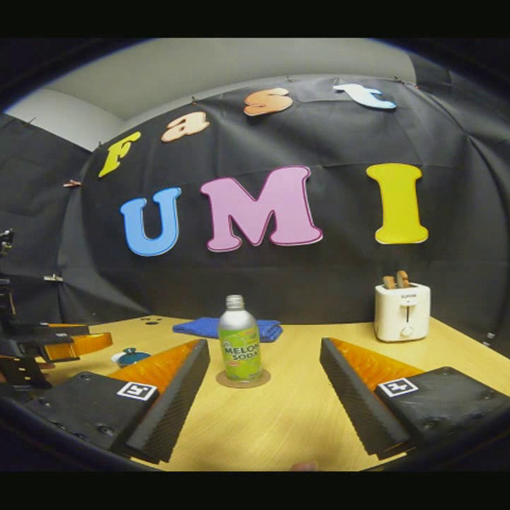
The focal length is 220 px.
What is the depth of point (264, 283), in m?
0.667
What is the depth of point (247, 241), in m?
0.657
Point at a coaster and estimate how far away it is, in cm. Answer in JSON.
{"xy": [244, 384], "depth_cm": 30.9}
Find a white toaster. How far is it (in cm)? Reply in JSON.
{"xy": [403, 312], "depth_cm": 40.4}
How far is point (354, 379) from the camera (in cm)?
8.3
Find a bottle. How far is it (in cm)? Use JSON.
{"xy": [239, 348], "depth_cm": 31.5}
